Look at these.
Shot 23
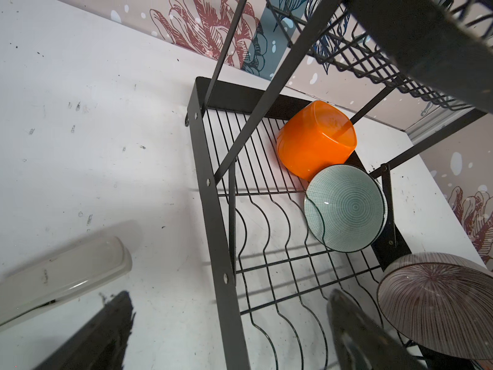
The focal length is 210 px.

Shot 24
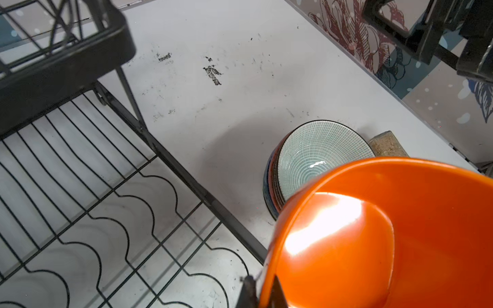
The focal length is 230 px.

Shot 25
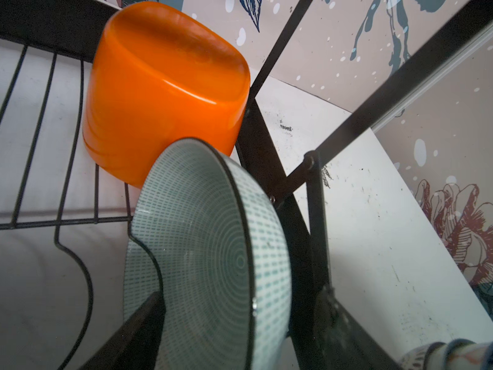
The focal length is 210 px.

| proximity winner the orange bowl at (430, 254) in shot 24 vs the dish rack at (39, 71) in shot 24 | the dish rack |
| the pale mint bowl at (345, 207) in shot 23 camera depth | 32 centimeters |
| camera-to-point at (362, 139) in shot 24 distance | 24 centimeters |
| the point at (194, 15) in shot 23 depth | 41 centimeters |
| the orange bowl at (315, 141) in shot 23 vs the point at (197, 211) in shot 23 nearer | the point at (197, 211) in shot 23 |
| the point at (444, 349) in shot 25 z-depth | 15 centimeters |
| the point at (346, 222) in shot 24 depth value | 14 centimeters |
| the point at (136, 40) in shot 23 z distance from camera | 37 centimeters |
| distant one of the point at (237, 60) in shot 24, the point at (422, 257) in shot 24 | the point at (237, 60) in shot 24 |
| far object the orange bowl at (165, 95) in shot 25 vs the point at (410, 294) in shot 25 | the point at (410, 294) in shot 25 |
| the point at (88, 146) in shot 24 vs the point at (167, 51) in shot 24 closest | the point at (88, 146) in shot 24 |
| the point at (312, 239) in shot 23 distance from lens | 34 centimeters |
